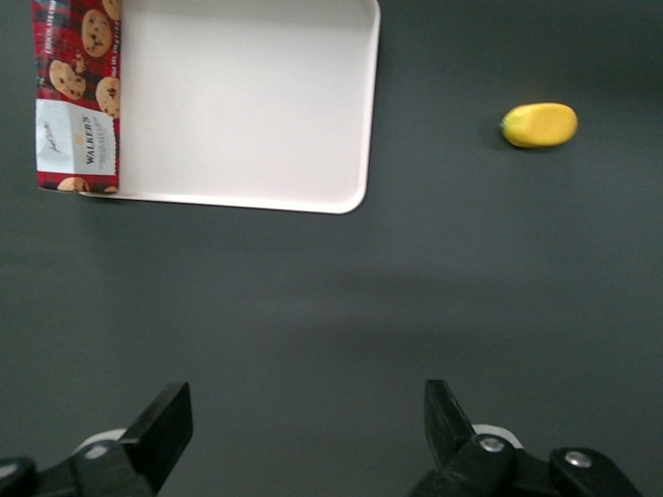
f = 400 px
(1) Please tell me the depth of the white tray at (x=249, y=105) as seen from the camera. Answer in metres. No need to be exact.
Solution: 0.50 metres
(2) What's the approach-axis offset to the red cookie box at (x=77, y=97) from the fingertips, in metres? No need to be exact.
Solution: 0.30 metres
(3) You're trying to reach the white tray. Move left or right?
Solution: left
(4) For the gripper to line up with the white tray, what vertical move in the gripper's own frame is needed, in metres? No need to be exact.
Solution: up by 0.18 metres
